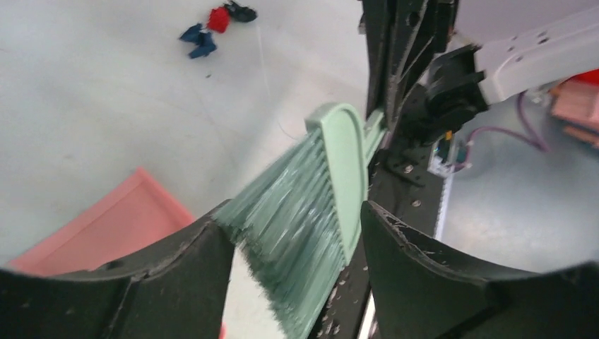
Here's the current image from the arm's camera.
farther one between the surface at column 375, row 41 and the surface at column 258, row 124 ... The surface at column 258, row 124.
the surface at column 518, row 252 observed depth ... 48 centimeters.
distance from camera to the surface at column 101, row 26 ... 42 centimeters.
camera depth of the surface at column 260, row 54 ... 48 centimeters.
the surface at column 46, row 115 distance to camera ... 35 centimeters.
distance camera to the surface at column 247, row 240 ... 12 centimeters.
